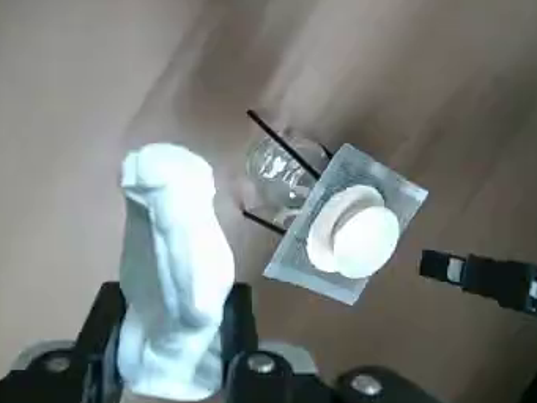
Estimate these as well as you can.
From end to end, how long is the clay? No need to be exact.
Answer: Approx. 2 inches
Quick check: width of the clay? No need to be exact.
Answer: Approx. 1 inch
